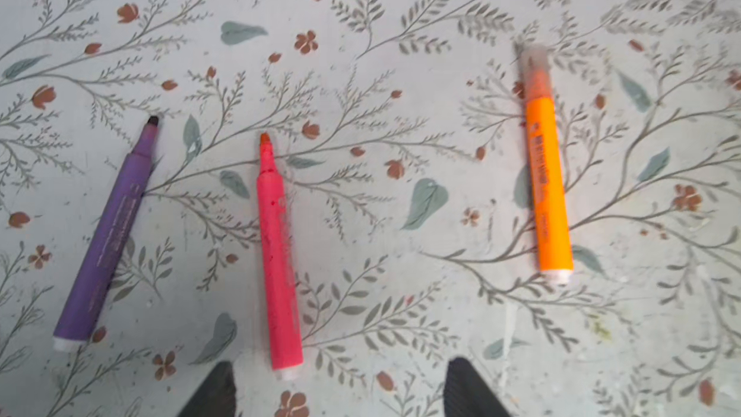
Suppose the planner flips the frame vertically. Which side, right or left, holds the orange pen at (548, 178)? Answer: right
Is it accurate to tell a viewer of this photo that the translucent cap at (533, 62) sits on the right side of the red-pink pen at (278, 252)? Answer: yes
With y measured upward from the image's bottom edge, which of the red-pink pen at (278, 252) or the orange pen at (548, 178) comes first when sorting by y descending? Answer: the orange pen
If an object sitting exactly at the photo's centre swapped places with the translucent cap at (533, 62), which way would the translucent cap at (533, 62) move, left or right? Answer: left
If I nudge the orange pen at (548, 178) horizontally to increase its separation from the gripper, does it move left or right? Answer: right
Suppose you tipped the photo onto its side so its top edge faced right. Which of the purple pen at (108, 228) or the translucent cap at (533, 62) would sit nearer the left edge? Answer: the purple pen
